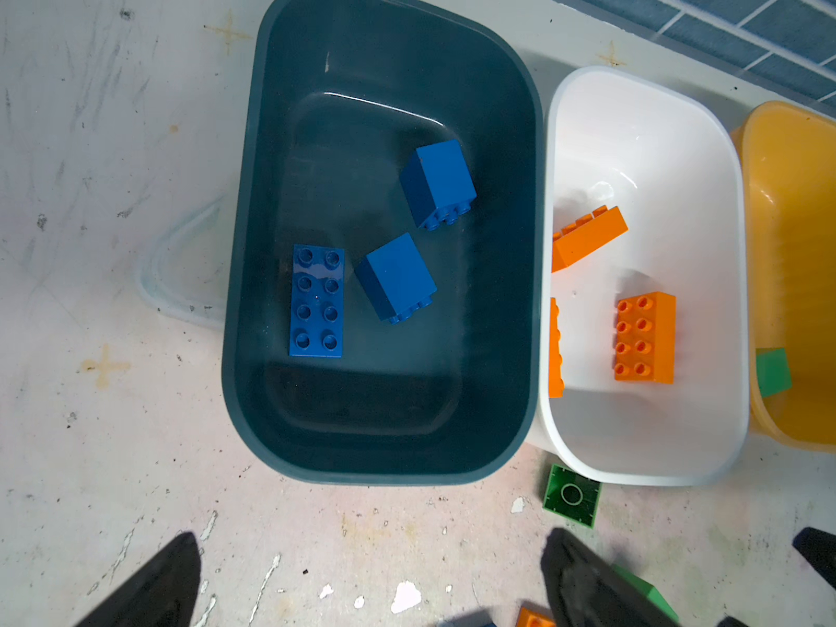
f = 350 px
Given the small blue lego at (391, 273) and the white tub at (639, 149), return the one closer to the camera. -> small blue lego
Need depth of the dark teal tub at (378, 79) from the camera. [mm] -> 236
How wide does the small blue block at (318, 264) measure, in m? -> 0.031
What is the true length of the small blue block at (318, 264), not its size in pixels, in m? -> 0.062
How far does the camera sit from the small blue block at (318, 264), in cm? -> 21.4
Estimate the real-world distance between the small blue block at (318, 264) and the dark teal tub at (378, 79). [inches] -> 5.1
